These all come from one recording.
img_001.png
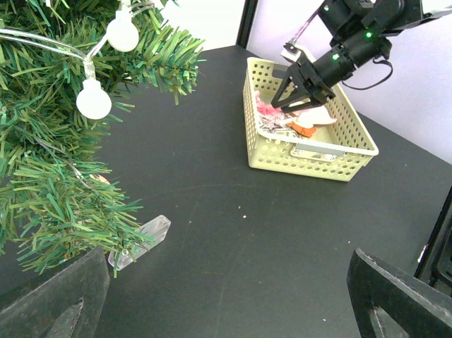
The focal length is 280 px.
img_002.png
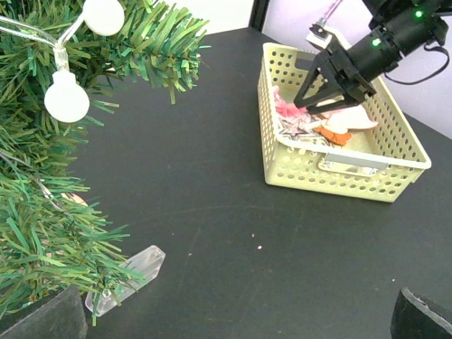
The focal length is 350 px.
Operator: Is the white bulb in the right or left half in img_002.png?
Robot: left
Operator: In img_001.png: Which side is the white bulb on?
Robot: left
